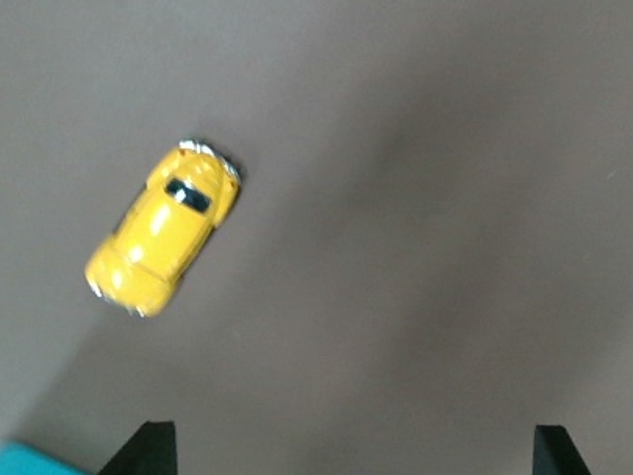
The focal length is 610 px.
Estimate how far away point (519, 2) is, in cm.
35.8
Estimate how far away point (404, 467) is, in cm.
44.6
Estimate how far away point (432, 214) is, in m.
0.39
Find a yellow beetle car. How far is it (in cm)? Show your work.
Pixel: (135, 271)
Endpoints: (114, 302), (216, 152)
Apparent span = √((216 - 114)² + (302 - 152)²) = 181 px
Real span ≈ 10.4 cm
Distance = focal length × real span / apparent span = 610 × 10.4 / 181 = 35.0 cm
